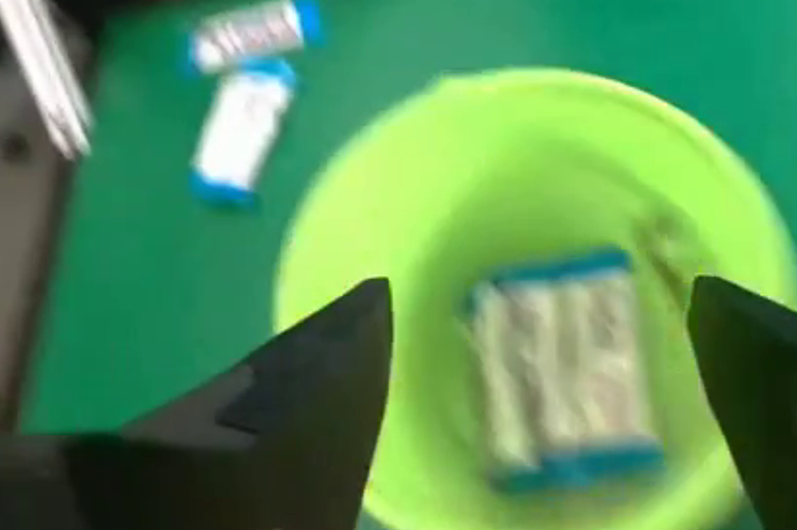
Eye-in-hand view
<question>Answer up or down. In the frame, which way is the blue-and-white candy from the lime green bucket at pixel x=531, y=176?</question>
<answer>Down</answer>
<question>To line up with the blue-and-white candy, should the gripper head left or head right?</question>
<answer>Right</answer>
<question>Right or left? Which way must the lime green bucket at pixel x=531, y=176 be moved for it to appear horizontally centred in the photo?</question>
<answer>Left</answer>
